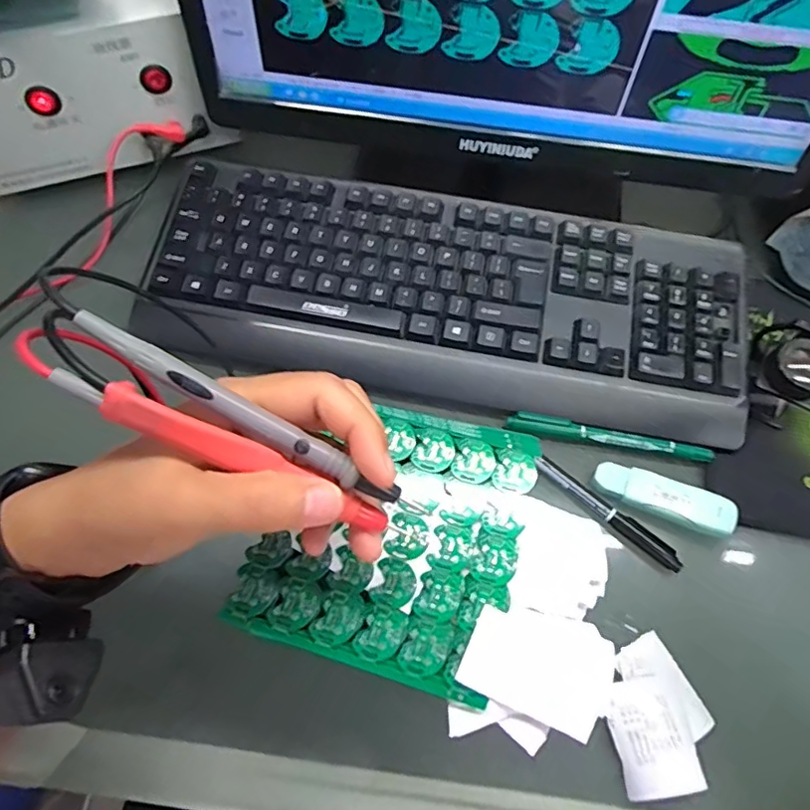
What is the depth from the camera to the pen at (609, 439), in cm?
38.4
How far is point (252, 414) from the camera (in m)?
0.198
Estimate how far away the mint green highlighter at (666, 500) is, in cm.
36.0
